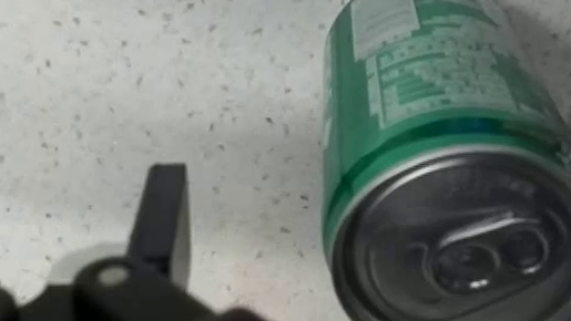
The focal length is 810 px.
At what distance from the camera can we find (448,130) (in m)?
0.15

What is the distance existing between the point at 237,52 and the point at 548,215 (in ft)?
0.41

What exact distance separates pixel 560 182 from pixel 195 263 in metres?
0.17

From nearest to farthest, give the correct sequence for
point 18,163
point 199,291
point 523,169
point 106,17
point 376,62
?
point 523,169 < point 376,62 < point 106,17 < point 18,163 < point 199,291

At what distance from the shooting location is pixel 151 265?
0.12 m

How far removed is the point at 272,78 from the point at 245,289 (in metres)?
0.09

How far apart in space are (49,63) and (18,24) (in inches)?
0.62

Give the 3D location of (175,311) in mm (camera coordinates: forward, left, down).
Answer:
(105, 14, 19)

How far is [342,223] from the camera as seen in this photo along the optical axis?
159mm

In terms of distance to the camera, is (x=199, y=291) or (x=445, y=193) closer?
(x=445, y=193)

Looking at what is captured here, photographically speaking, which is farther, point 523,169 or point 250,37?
point 250,37

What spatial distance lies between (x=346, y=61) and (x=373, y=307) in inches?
2.63

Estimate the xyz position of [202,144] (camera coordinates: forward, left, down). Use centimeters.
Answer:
(27.1, 2.8, -0.6)

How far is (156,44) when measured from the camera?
9.95 inches

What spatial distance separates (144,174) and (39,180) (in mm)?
38

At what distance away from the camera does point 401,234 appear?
0.524ft

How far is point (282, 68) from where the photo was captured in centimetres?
25.5

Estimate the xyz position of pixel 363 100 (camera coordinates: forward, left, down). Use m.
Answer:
(0.180, -0.017, -0.014)

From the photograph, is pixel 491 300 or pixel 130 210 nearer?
pixel 491 300

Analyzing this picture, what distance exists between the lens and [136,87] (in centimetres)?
26.1

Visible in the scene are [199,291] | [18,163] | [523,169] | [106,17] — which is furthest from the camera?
[199,291]

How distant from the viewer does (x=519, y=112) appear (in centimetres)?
16.0

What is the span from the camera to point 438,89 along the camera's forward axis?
166 millimetres
